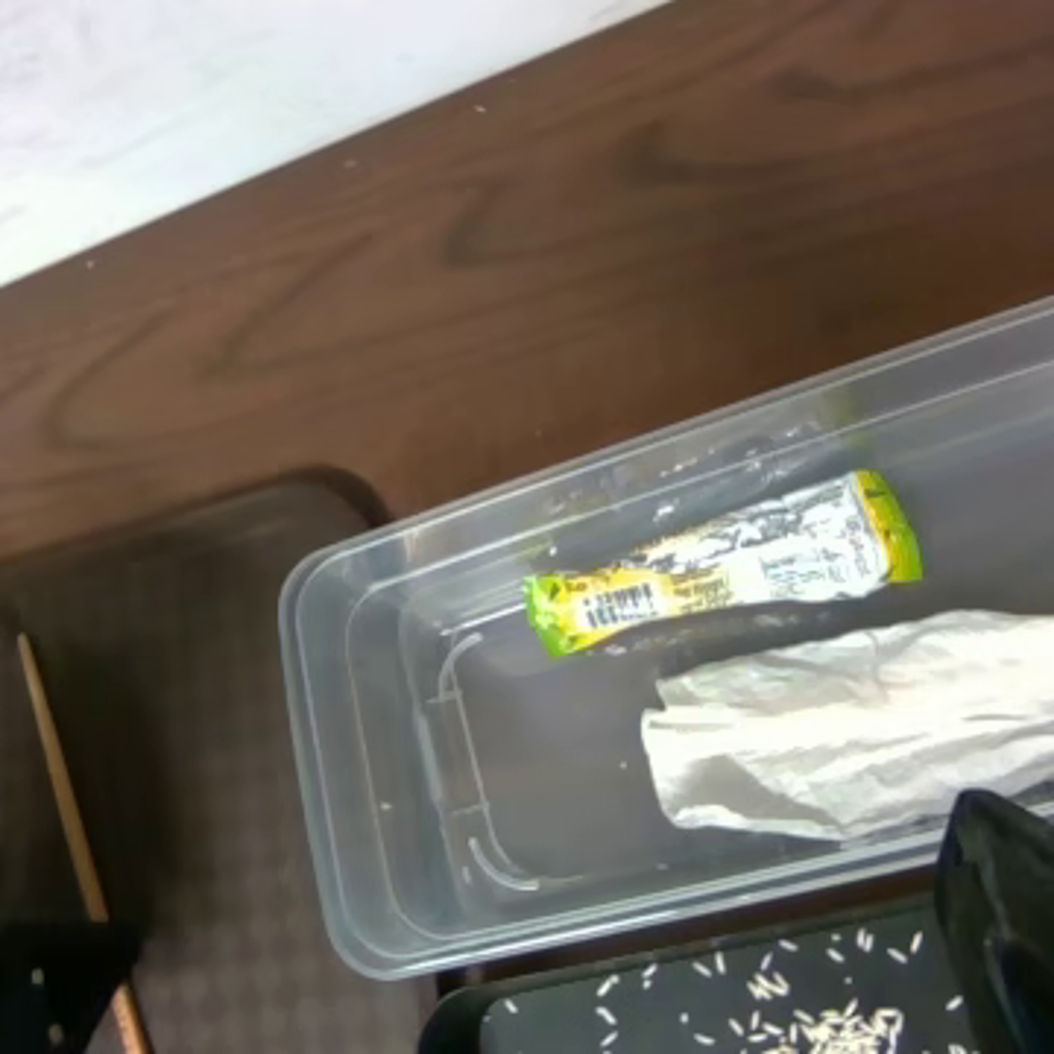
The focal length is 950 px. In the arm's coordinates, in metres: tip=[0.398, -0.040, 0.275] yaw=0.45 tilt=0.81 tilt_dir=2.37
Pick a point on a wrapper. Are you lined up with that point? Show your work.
Wrapper: at (727, 557)
Going straight down, the gripper lands at: (720, 850)
Offset right in the picture ≈ 0.013 m
Offset up in the picture ≈ 0.098 m
Picture right, in the arm's axes = (cos(yaw), sin(yaw)) = (cos(0.45), sin(0.45)) = (0.900, 0.435)
Picture up, in the arm's axes = (-sin(yaw), cos(yaw)) = (-0.435, 0.900)
Move = offset right * picture right + offset up * picture up = 0.013 * (0.900, 0.435) + 0.098 * (-0.435, 0.900) = (-0.031, 0.094) m
New position = tip + move = (0.398, -0.040) + (-0.031, 0.094) = (0.367, 0.054) m
Distance to move = sqrt((-0.031)^2 + 0.094^2) = 0.099 m
Lined up (within 0.02 m)? 0.099 >= 0.02, so no
